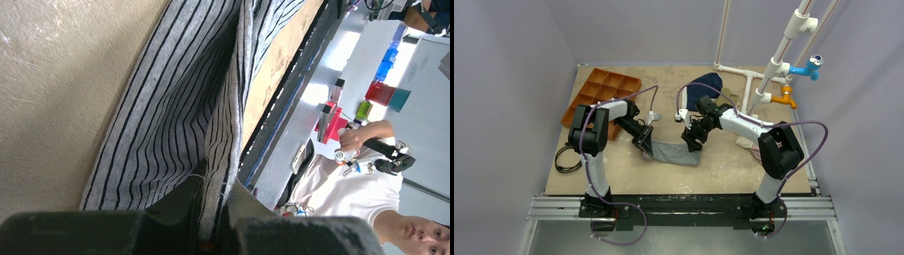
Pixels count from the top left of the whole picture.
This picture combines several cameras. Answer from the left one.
(1) Q: lateral offset of the striped cloth at <175, 112> from the end effector's fingertips. Answer in inches. Answer in JSON. Count left as positive.
Solution: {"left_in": 1.0}
(2) Along the approach vector, what's the offset from the TCP to the striped cloth at <175, 112>? Answer in inches. Answer in JSON.
Solution: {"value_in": 0.9}
